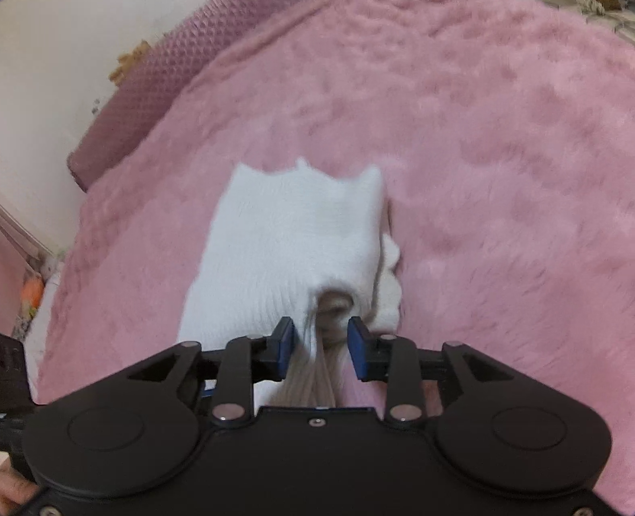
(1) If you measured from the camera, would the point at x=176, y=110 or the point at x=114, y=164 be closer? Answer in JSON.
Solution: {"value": "point at x=176, y=110"}
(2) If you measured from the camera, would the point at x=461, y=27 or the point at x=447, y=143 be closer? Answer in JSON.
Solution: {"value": "point at x=447, y=143"}
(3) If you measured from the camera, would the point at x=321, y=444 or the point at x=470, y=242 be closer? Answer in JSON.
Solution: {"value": "point at x=321, y=444"}
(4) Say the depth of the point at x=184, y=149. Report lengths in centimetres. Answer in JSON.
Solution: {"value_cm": 89.4}
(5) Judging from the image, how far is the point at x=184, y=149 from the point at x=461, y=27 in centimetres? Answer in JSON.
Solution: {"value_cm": 88.2}
